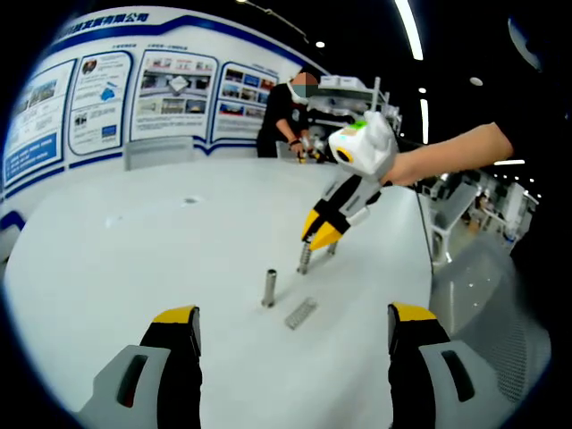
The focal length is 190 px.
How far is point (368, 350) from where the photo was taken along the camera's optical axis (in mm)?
179

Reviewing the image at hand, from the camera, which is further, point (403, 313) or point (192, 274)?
point (192, 274)

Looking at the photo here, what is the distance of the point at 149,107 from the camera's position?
1.28 meters

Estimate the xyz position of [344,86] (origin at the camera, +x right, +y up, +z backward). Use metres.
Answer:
(0.762, 1.887, -2.136)

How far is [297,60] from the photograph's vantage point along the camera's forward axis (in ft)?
7.63

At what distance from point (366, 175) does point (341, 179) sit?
0.169ft

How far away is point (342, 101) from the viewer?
3.25 m

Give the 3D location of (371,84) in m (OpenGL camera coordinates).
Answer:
(1.822, 3.050, -3.213)

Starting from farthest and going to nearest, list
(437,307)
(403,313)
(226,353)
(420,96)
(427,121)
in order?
(427,121), (420,96), (437,307), (226,353), (403,313)

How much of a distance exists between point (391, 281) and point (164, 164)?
3.618 ft

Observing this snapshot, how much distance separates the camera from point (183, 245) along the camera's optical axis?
305 mm

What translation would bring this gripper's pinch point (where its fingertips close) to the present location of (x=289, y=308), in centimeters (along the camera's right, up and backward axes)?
(-0.6, -6.0, -11.6)

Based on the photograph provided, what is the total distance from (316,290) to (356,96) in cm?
286.8

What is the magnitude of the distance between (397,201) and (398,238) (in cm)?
50.3

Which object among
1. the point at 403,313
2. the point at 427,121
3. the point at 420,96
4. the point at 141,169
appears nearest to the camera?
the point at 403,313

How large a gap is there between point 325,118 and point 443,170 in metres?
2.47

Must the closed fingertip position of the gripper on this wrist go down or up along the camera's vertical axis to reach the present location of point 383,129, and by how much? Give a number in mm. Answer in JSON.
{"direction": "up", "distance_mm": 163}

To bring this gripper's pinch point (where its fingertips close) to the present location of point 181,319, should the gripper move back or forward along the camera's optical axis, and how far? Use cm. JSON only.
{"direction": "back", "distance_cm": 3.8}

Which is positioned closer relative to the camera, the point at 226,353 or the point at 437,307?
the point at 226,353

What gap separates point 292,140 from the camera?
1.41 meters

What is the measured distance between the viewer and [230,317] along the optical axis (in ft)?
0.66

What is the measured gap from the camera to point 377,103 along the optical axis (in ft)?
7.49

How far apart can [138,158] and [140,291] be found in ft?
2.93

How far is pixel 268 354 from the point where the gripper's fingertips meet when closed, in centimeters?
10.5

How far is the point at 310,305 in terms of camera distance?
23.7cm

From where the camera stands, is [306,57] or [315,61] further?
[315,61]

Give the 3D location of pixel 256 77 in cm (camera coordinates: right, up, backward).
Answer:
(-46.5, 194.8, -204.5)
